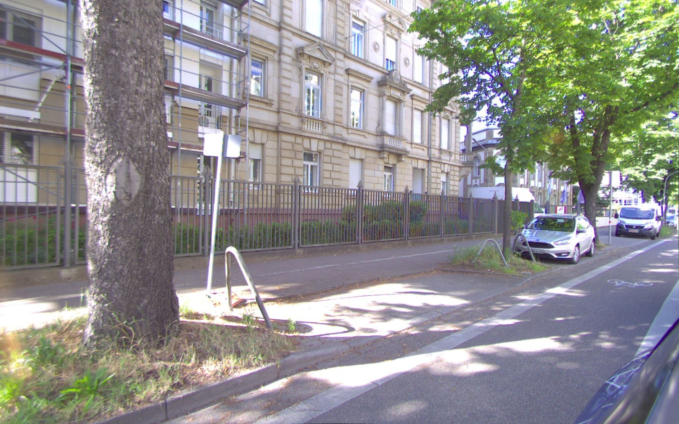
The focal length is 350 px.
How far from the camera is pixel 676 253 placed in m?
13.0

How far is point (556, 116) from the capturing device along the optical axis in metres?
14.5

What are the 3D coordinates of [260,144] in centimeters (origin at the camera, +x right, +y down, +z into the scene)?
(-335, -275, 1582)

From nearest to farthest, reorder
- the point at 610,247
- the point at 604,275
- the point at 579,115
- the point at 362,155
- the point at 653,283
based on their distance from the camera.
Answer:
1. the point at 653,283
2. the point at 604,275
3. the point at 610,247
4. the point at 579,115
5. the point at 362,155

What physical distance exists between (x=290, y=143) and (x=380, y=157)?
6.62 meters

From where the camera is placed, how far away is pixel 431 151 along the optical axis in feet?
80.4

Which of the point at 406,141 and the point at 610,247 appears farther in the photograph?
the point at 406,141

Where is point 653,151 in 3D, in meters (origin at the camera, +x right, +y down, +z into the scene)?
(24.15, -4.13, 26.68)

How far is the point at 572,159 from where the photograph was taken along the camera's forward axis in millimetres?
16118

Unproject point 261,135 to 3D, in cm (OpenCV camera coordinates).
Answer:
(-328, -310, 1557)

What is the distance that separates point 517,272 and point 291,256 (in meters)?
5.62

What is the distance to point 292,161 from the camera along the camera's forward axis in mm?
16562

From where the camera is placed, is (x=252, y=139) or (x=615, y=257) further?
(x=252, y=139)

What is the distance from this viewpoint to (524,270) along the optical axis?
28.5ft

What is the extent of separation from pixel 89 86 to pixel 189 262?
5.29 m

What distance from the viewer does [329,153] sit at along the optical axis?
59.2ft

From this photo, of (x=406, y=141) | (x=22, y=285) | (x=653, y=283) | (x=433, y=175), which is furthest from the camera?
(x=433, y=175)

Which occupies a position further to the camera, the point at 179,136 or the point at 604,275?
the point at 179,136

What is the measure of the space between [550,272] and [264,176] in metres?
11.4

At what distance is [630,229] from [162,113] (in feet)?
94.9

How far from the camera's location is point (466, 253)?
9.70 metres

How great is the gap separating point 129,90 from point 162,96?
31 cm

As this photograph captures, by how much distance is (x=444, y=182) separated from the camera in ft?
87.3
